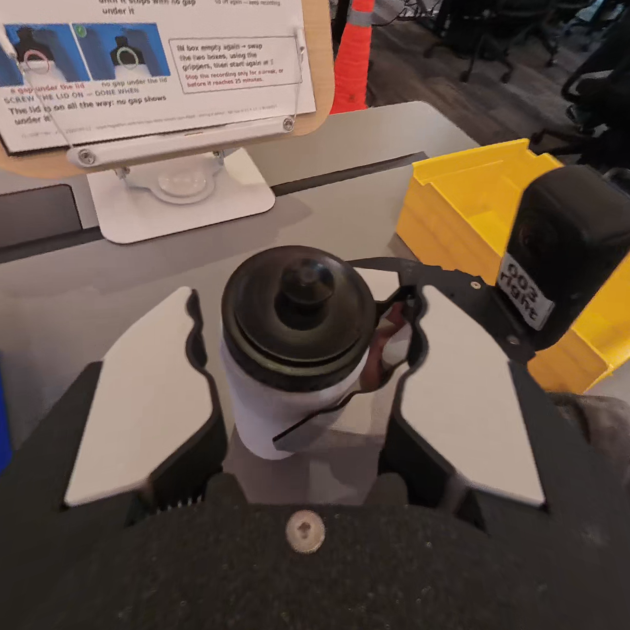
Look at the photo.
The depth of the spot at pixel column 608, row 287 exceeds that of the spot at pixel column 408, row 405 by 0.346 meters.
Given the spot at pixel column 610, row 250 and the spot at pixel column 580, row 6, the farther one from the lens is the spot at pixel column 580, row 6.
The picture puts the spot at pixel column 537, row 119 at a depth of 2.210 meters.
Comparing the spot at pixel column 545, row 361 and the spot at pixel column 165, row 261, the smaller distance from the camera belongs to the spot at pixel column 545, row 361.
